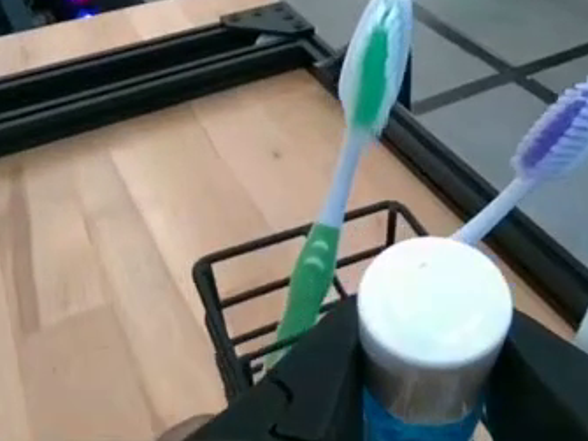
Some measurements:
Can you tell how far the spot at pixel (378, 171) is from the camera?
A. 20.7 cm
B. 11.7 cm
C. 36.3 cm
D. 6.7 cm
C
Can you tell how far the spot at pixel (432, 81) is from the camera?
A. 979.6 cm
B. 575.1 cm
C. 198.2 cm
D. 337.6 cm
C
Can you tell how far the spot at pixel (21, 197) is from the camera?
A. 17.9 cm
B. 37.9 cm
B
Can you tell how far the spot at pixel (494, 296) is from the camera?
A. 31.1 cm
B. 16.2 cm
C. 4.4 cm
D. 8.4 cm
D
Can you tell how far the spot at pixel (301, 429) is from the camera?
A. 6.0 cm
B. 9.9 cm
A
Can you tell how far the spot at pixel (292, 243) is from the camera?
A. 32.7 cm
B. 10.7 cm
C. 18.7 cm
A
